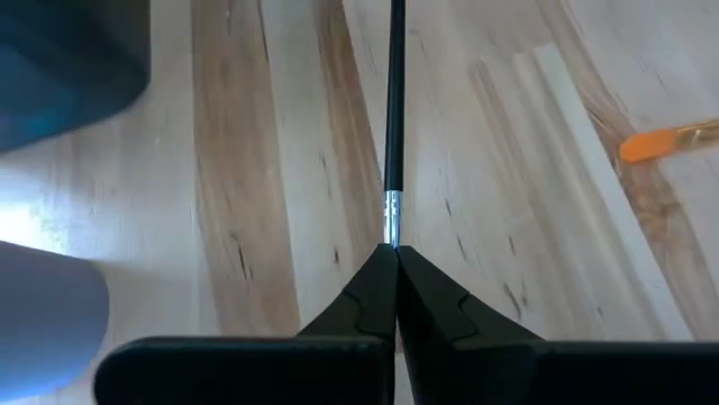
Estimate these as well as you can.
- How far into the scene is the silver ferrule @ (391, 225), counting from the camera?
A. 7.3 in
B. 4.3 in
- B
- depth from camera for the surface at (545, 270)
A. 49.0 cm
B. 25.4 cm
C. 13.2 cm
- C
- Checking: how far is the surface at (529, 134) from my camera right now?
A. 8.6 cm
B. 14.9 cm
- B
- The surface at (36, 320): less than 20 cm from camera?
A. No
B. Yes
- B
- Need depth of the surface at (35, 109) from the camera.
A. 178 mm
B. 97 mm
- A
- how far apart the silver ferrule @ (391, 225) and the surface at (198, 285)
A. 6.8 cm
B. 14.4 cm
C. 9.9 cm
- C
